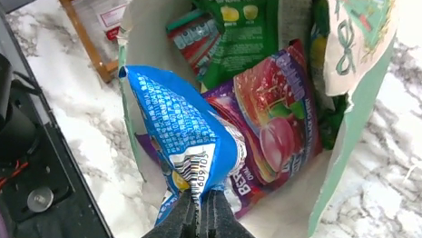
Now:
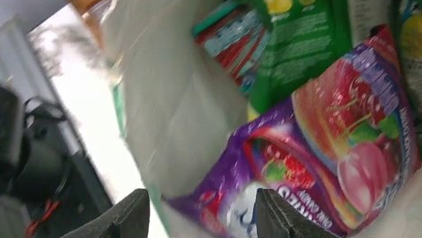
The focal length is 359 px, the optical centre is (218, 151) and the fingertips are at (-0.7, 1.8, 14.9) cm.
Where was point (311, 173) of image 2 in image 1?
[242, 134]
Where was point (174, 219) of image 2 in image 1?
[142, 153]
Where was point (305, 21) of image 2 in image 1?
[247, 30]
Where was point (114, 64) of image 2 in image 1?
[126, 31]
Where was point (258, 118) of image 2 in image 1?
[208, 91]
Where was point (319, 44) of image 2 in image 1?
[255, 48]
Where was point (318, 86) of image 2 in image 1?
[252, 74]
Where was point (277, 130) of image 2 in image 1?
[221, 100]
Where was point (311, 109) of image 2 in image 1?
[246, 89]
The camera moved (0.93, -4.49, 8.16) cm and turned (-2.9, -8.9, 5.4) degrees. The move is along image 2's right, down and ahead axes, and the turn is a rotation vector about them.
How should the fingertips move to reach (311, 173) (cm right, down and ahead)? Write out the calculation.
Same point in image 1: (242, 134)
Lens distortion: small
Without the rotation = (242, 134) rotated by (2.9, 8.9, -5.4) degrees = (297, 110)
Disparity in y = 110 - 173 = -63 px
Pixels from centre = 110 - 151 = -41 px
Depth = (focal length × move down - pixels from centre × move ahead) / disparity = (359 × (-4.49) - (-41) × 8.16) / (-63) = (-1611.91 - (-334.56)) / (-63) = -1277.35 / (-63) = 20.3 cm
Right of the camera = (x - centre x) × depth / focal length = (311 - 218) × 20.3 / 359 = 5.3 cm
Down from the camera = (y - centre y) × depth / focal length = (173 - 151) × 20.3 / 359 = 1.2 cm
From the fingertips = (right, down, depth) - fingertips = (5.3, 1.2, 20.3) - (-0.7, 1.8, 14.9) = (6.0, -0.6, 5.4) cm
Would closing now pinch that exact spot? no
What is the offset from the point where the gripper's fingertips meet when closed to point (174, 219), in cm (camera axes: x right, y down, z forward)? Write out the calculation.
Same point in image 1: (142, 153)
Lens distortion: small
Without the rotation = (142, 153) rotated by (2.9, 8.9, -5.4) degrees = (198, 139)
Disparity in y = 139 - 219 = -80 px
Pixels from centre = 139 - 151 = -12 px
Depth = (focal length × move down - pixels from centre × move ahead) / disparity = (359 × (-4.49) - (-12) × 8.16) / (-80) = (-1611.91 - (-97.92)) / (-80) = -1513.99 / (-80) = 18.9 cm
Right of the camera = (x - centre x) × depth / focal length = (174 - 218) × 18.9 / 359 = -2.3 cm
Down from the camera = (y - centre y) × depth / focal length = (219 - 151) × 18.9 / 359 = 3.6 cm
From the fingertips = (right, down, depth) - fingertips = (-2.3, 3.6, 18.9) - (-0.7, 1.8, 14.9) = (-1.6, 1.8, 4.0) cm
Would closing now pinch that exact spot? no
